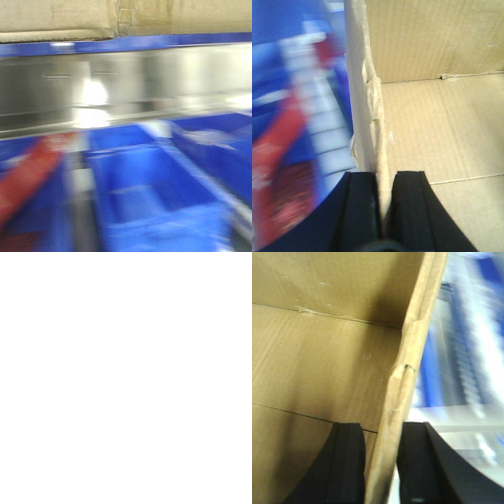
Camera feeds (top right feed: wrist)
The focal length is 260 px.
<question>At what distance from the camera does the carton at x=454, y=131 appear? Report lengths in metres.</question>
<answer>0.333 m.</answer>
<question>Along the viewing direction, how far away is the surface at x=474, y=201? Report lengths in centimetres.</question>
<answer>Its depth is about 29.2 cm.</answer>
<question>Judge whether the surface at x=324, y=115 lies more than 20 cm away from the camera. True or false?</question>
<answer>true</answer>
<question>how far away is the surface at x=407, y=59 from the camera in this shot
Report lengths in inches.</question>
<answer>12.5 in from the camera.</answer>
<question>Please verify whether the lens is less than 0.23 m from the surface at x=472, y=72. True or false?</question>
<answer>false</answer>
